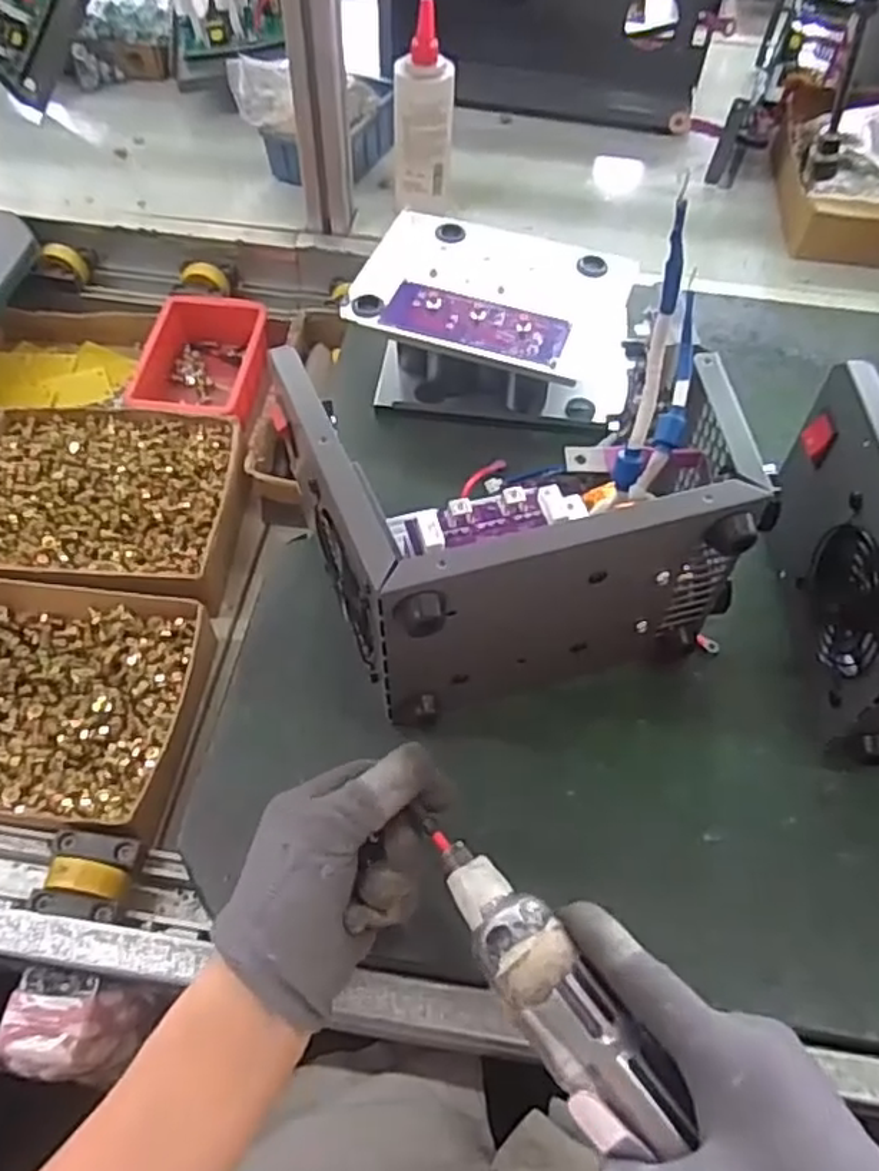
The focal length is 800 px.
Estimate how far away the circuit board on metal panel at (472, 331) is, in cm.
64.4
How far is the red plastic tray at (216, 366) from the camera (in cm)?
74.5
